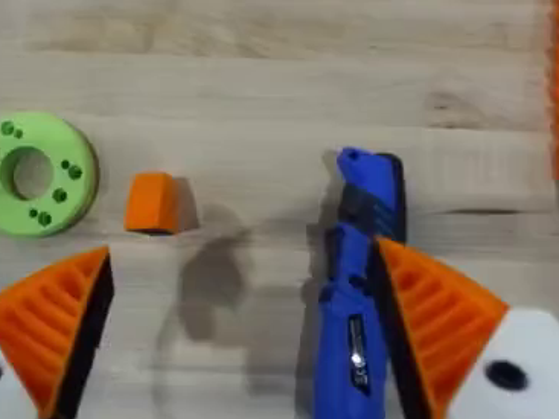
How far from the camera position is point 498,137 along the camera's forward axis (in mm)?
412

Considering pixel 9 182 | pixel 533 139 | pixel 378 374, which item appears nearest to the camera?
pixel 378 374

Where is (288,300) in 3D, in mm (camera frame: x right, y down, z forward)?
(6, 65, 395)

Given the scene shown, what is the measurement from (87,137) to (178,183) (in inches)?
2.95

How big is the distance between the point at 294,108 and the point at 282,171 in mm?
46

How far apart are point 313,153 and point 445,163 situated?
94mm

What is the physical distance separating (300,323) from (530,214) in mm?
179

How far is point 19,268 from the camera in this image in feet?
1.268

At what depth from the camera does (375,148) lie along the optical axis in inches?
16.04

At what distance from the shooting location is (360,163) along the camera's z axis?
0.370 m

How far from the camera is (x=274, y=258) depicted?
397 millimetres

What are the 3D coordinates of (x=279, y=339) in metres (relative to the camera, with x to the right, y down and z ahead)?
(0.000, 0.092, 0.393)

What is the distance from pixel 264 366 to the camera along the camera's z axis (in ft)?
1.283

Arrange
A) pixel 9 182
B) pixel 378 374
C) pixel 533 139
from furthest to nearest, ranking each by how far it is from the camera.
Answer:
pixel 533 139, pixel 9 182, pixel 378 374

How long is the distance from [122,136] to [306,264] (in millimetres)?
162

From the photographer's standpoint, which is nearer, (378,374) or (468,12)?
(378,374)

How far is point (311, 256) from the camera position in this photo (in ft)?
1.308

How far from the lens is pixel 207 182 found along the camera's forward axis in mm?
399

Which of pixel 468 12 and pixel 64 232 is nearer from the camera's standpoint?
pixel 64 232

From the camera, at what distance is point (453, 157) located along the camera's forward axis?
41.0 centimetres

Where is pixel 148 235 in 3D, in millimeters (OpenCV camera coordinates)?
(-92, 18, 384)

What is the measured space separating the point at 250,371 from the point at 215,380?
2.6cm

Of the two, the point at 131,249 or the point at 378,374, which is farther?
the point at 131,249
